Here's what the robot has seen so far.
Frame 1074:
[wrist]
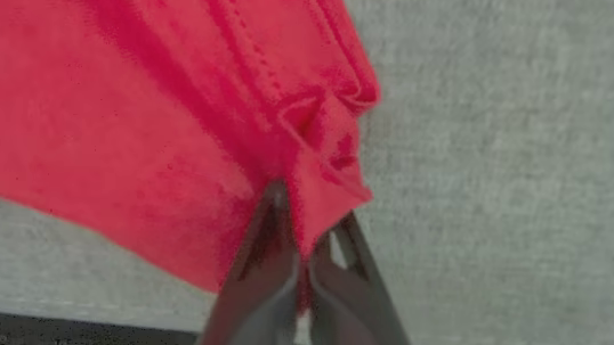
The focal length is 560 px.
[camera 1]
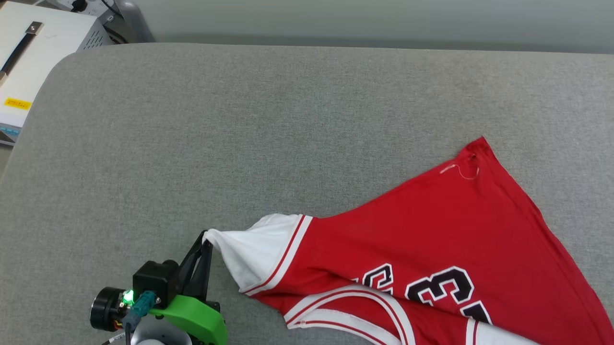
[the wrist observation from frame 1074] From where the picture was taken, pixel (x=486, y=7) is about 0.103m away.
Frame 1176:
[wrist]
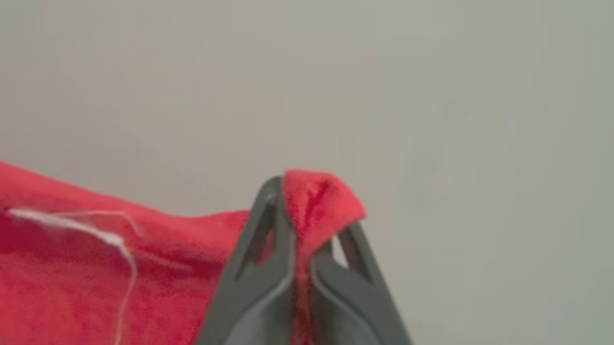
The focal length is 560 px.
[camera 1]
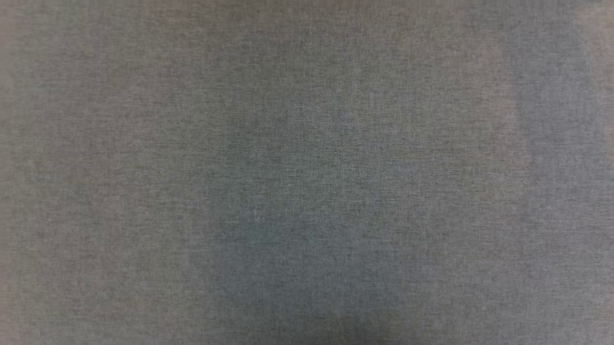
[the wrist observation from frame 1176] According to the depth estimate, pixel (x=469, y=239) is 0.340m from the camera.
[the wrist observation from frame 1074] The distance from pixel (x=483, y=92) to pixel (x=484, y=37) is 0.011m.
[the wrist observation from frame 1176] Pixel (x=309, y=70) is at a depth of 0.329m.
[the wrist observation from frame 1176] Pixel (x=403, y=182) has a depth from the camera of 0.336m.
